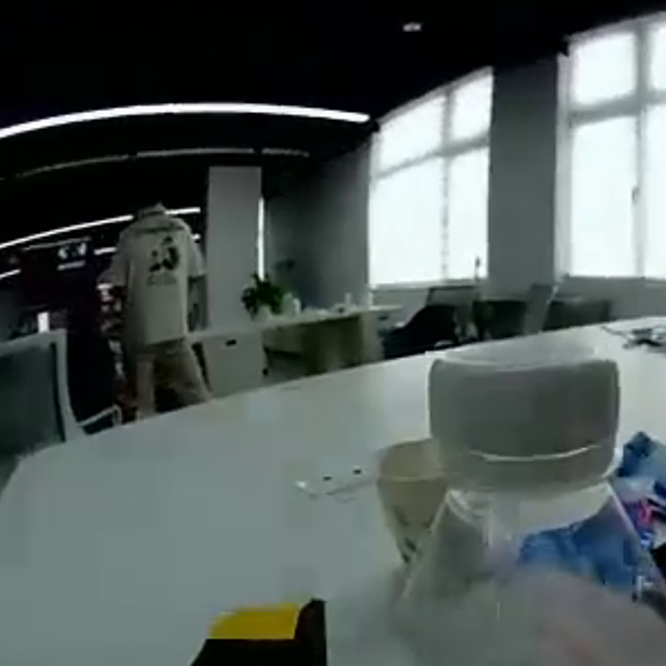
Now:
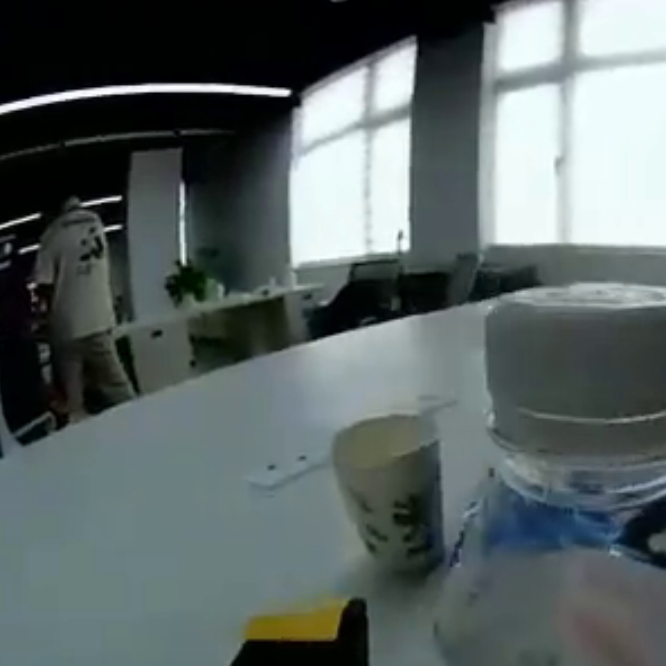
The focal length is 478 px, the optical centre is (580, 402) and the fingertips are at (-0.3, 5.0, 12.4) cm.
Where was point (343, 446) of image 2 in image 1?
[389, 463]
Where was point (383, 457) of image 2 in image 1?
[424, 476]
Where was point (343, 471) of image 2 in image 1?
[384, 486]
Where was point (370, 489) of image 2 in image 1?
[409, 504]
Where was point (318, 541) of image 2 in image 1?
[354, 549]
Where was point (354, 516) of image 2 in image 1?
[393, 528]
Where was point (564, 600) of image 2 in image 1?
[512, 612]
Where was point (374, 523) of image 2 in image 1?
[410, 536]
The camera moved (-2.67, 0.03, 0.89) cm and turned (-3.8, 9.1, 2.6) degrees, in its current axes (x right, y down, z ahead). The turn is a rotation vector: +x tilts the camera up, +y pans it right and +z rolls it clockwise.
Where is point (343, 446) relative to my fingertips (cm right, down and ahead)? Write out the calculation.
In image 1: (389, 463)
Lens distortion: too large to triangulate
Depth by eye ≈ 25.5 cm
Right of the camera ≈ -13.9 cm
Down from the camera ≈ 2.6 cm
From the fingertips = (right, down, depth) - fingertips = (-13.9, 2.6, 25.5) - (-0.3, 5.0, 12.4) = (-13.6, -2.4, 13.1) cm
Would the fingertips close on that exact spot? no
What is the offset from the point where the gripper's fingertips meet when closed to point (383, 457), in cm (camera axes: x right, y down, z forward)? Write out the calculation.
In image 1: (424, 476)
Lens distortion: too large to triangulate
Depth by eye ≈ 26.7 cm
Right of the camera ≈ -11.7 cm
Down from the camera ≈ 3.3 cm
From the fingertips = (right, down, depth) - fingertips = (-11.7, 3.3, 26.7) - (-0.3, 5.0, 12.4) = (-11.4, -1.7, 14.3) cm
Would the fingertips close on that exact spot? no
